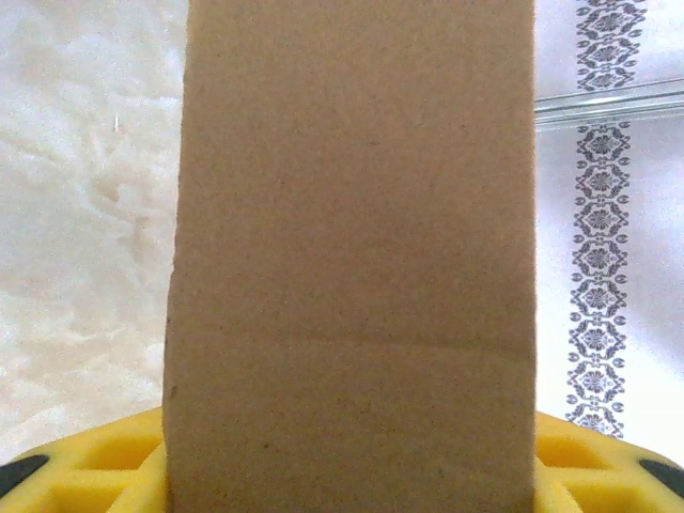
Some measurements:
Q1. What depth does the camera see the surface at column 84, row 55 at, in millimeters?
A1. It's 177 mm away.

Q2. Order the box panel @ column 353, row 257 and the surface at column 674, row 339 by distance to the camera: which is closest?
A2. It looks like the box panel @ column 353, row 257 is nearer.

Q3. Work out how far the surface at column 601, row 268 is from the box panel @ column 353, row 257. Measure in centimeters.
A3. The distance is about 68.1 cm.

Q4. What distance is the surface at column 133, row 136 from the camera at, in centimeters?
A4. Close to 19.7 cm.

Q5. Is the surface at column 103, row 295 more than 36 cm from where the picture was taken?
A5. no

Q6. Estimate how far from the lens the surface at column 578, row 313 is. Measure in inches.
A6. Approximately 24.2 in.

